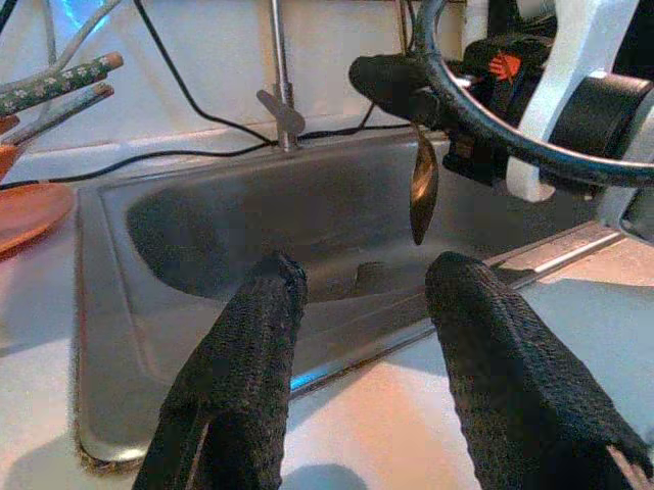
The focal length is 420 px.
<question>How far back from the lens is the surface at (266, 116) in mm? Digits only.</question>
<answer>574</answer>
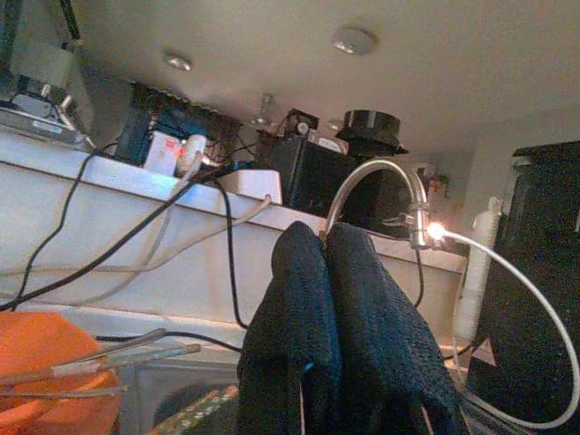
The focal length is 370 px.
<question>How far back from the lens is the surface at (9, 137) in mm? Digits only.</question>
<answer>426</answer>
